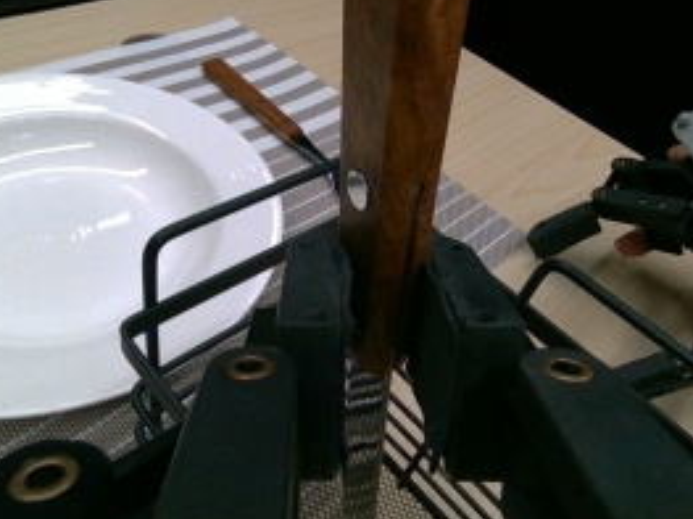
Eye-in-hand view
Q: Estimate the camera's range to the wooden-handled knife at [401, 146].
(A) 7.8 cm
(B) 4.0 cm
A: (A)
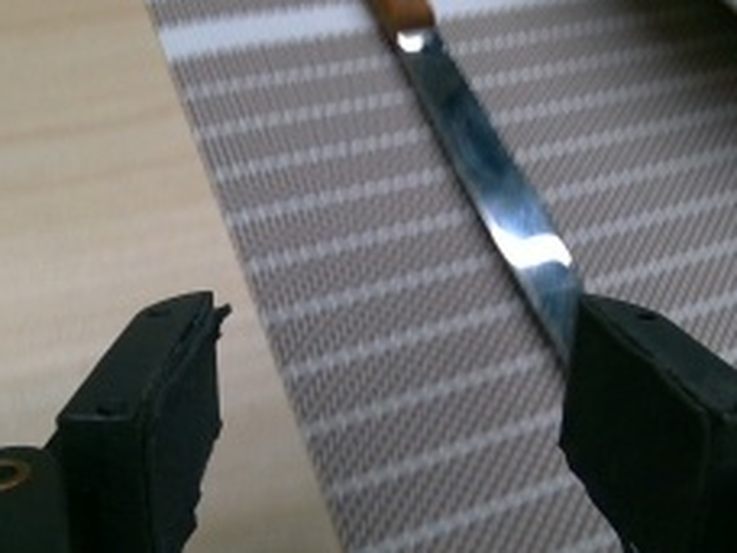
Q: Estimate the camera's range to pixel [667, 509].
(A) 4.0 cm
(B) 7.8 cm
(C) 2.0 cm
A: (B)
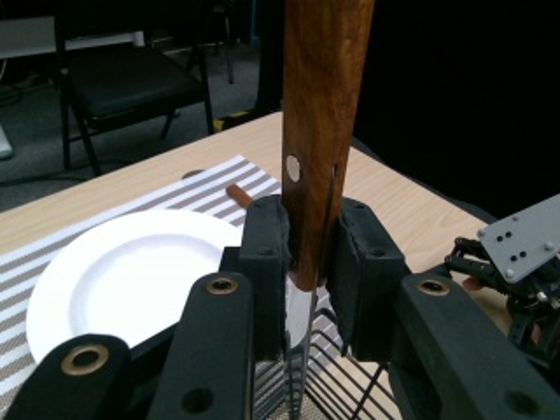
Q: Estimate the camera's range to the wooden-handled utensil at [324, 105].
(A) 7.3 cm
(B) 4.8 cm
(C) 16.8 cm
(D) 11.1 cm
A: (A)
